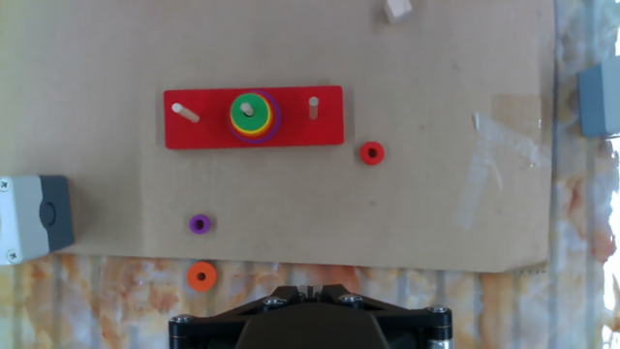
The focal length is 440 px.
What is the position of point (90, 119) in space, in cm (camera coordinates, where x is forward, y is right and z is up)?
(45.0, -22.8, 6.2)

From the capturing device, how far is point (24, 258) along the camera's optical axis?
373 mm

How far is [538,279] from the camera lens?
0.463 metres

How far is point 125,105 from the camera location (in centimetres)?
45.1

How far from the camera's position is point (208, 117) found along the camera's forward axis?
439 millimetres

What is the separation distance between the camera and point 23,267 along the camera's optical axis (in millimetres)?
456

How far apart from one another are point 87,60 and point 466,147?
0.401 m

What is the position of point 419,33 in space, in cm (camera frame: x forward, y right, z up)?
(45.7, 11.0, 15.3)

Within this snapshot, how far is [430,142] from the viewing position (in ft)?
1.491

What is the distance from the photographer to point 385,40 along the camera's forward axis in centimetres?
45.6

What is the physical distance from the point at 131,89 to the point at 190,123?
0.074 m

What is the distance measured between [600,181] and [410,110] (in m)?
0.217

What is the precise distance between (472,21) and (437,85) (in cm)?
7.6

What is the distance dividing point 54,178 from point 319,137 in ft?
0.859

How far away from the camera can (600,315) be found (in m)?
0.463

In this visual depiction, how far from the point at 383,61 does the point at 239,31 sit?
0.152m

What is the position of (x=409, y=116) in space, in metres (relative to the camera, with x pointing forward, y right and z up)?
(0.455, 0.099, 0.066)

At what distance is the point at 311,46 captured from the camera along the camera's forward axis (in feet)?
1.491
